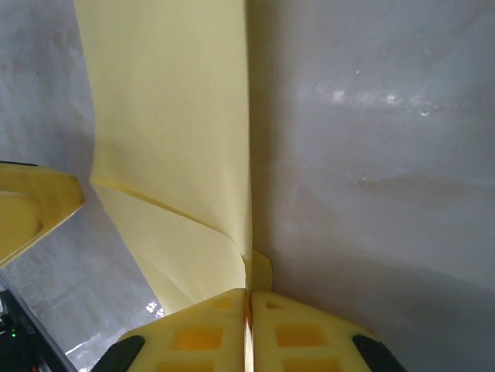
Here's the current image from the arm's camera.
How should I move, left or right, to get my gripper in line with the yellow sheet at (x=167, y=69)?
left
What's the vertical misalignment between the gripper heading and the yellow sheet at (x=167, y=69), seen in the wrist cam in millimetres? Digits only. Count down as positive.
-65
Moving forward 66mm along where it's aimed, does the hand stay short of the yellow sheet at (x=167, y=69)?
No.
